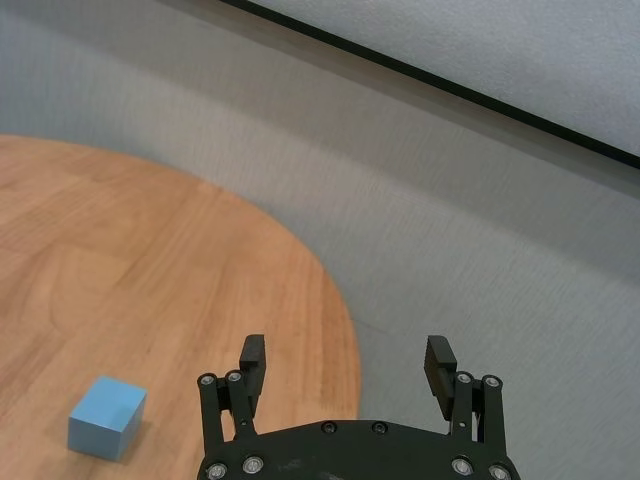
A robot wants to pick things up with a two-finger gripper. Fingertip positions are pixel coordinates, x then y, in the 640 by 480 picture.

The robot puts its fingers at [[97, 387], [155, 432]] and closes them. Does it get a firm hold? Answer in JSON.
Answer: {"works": true}

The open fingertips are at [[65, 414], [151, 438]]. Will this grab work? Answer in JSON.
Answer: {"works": true}

